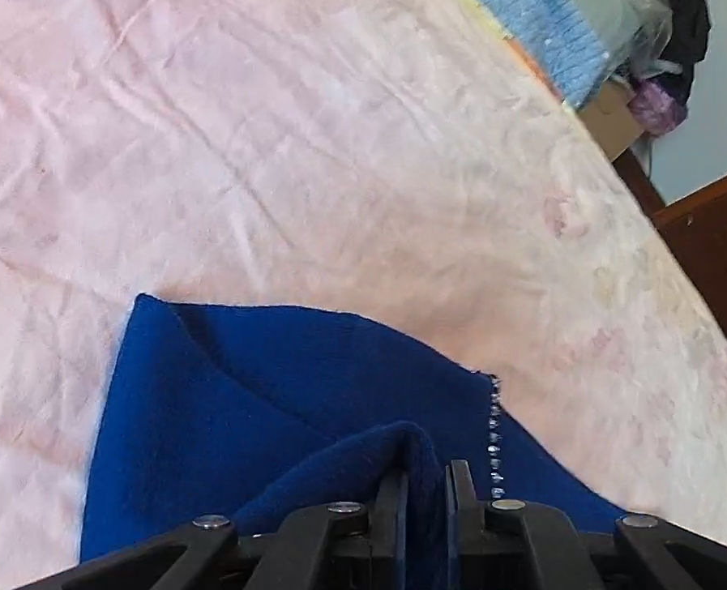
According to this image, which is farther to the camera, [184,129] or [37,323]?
[184,129]

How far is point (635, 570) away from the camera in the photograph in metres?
0.08

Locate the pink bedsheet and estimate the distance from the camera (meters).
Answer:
(107, 76), 0.215 meters

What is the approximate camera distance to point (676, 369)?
44.9cm

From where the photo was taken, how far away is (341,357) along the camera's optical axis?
0.23m

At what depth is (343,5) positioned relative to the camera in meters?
0.34

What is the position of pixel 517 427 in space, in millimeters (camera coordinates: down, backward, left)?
(65, -288, -76)

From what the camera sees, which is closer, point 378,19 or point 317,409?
point 317,409

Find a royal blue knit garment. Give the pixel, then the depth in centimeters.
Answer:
(238, 408), 19.7 centimeters

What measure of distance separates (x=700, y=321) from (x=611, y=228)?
0.562ft

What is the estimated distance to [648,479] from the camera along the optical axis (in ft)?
1.18

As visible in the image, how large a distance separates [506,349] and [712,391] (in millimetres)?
310

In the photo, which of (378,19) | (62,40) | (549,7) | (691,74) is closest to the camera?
(62,40)

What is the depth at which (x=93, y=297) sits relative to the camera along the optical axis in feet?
0.61

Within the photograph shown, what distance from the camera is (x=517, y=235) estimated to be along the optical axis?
359 mm

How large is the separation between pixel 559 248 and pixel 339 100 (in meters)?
0.18

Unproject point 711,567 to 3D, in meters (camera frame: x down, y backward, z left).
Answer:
(0.040, -0.071, -0.050)

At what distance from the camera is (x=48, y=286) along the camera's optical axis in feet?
0.58

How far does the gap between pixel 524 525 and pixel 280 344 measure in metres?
0.14
